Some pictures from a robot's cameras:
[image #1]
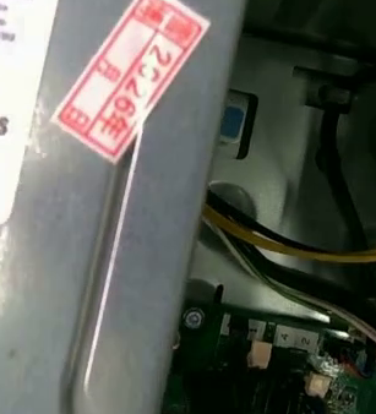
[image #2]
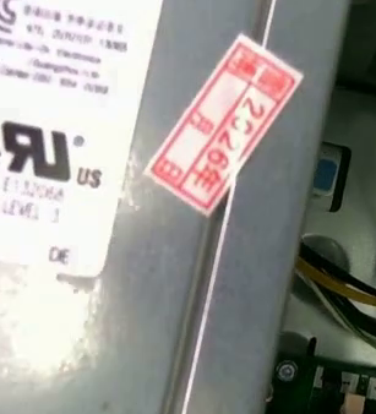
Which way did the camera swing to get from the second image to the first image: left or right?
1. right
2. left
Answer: 1
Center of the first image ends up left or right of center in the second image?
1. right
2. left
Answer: 1
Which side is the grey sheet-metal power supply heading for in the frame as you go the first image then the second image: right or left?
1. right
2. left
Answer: 1
